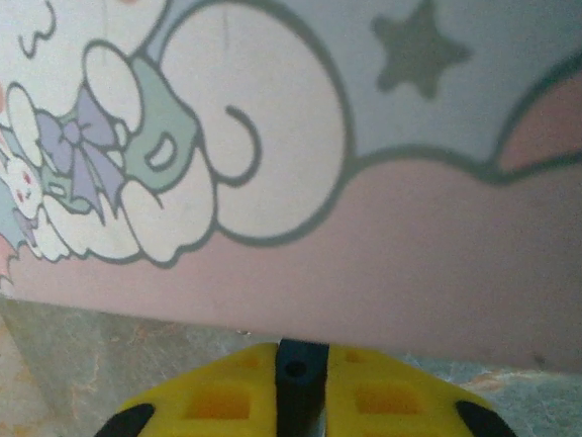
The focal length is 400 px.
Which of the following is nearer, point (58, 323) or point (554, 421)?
point (554, 421)

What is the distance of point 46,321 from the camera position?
0.362 meters

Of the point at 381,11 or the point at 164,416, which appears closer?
the point at 381,11

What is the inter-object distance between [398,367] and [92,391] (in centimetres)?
36.2

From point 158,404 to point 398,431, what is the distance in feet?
0.125

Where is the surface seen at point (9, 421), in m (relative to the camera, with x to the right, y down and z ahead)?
(-0.378, 0.272, 0.545)

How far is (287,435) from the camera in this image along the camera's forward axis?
7.8cm

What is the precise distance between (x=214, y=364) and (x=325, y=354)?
0.022 meters

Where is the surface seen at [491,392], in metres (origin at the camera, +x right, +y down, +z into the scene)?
(0.058, 0.051, 0.113)

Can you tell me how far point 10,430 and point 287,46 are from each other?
0.700 metres

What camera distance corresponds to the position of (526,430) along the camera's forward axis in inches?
4.35

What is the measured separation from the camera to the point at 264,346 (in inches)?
3.41

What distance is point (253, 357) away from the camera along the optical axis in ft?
0.267

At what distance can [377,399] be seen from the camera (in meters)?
0.072

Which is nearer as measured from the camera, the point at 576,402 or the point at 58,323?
the point at 576,402

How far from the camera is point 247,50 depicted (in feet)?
0.125

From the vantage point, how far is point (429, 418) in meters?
0.060

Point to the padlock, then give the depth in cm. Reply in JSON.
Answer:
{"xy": [298, 373], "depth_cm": 7.6}
